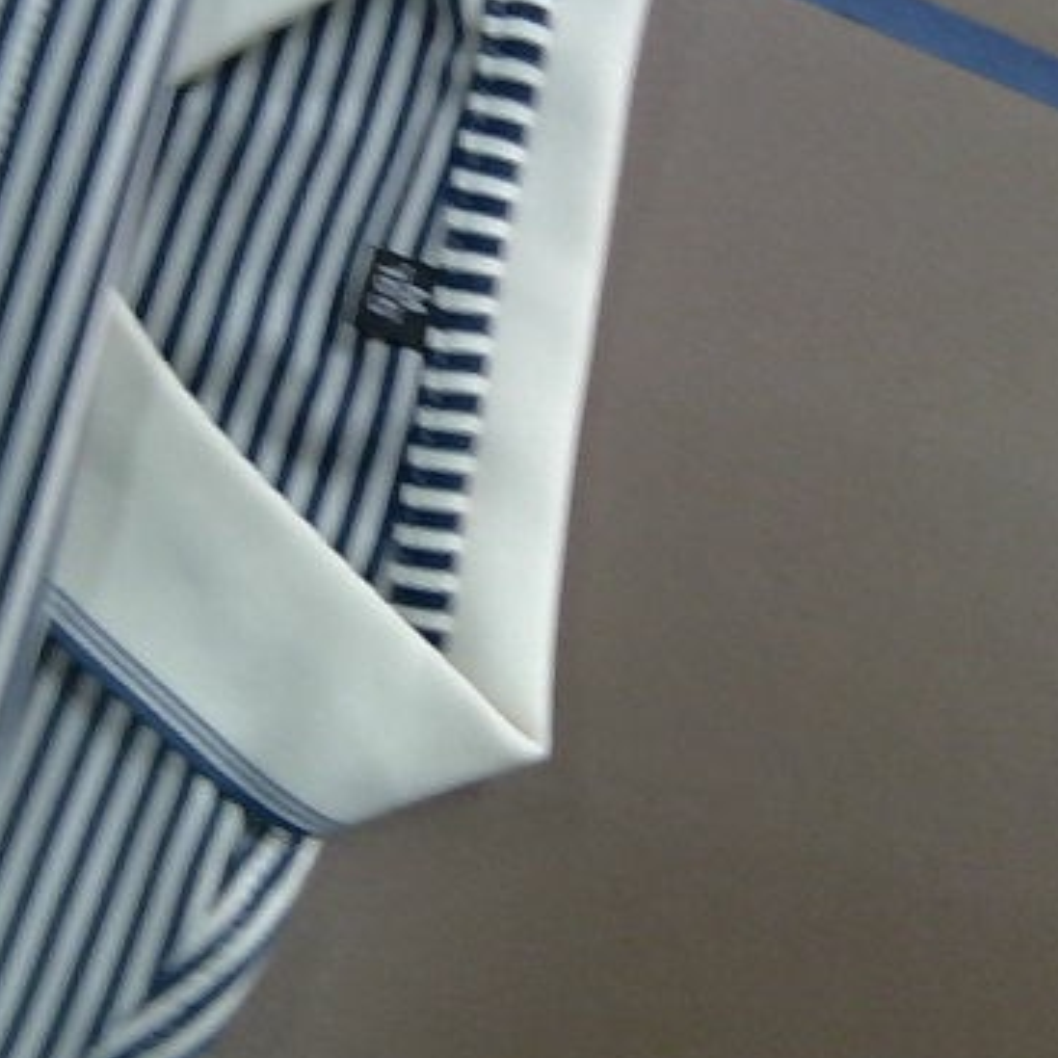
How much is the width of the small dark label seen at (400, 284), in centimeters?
About 1.2 cm
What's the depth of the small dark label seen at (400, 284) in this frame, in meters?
About 0.227 m
